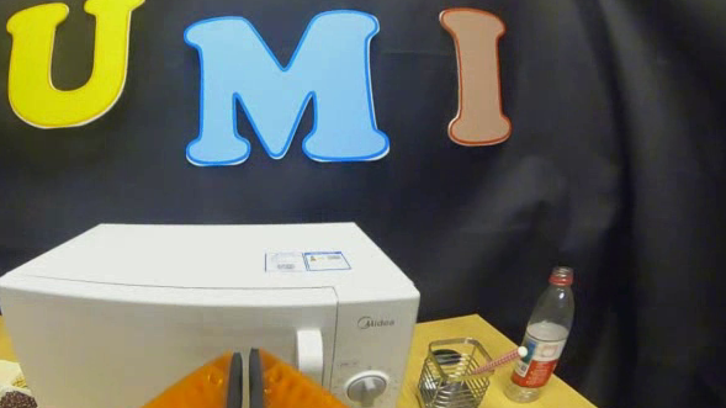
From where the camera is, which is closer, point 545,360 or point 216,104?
point 545,360

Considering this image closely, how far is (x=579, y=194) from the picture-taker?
733 millimetres

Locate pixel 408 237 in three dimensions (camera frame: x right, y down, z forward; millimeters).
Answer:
(85, 69, 735)

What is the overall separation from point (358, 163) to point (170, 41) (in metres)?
0.425

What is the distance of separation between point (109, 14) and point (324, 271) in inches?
26.87

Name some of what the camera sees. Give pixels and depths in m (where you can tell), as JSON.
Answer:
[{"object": "control dial", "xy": [367, 388], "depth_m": 0.339}, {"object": "white microwave", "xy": [206, 328], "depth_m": 0.295}, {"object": "plastic bottle", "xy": [544, 335], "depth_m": 0.446}, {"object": "door handle", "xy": [309, 351], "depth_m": 0.303}, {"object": "wire basket", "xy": [451, 380]}]

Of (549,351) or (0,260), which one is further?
(0,260)

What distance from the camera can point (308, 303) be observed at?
31.3cm

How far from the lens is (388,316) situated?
0.330m

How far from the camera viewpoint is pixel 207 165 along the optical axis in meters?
0.658

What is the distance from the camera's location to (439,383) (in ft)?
1.438

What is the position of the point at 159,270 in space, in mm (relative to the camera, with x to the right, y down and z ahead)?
(-186, 74, 338)

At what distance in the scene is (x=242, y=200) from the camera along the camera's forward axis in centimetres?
67.8

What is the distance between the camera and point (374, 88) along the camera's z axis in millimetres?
688

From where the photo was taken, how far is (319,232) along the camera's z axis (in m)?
0.519

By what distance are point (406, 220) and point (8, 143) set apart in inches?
30.98

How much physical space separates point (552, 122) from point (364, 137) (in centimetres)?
38.9

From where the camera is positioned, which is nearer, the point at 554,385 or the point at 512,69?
the point at 554,385
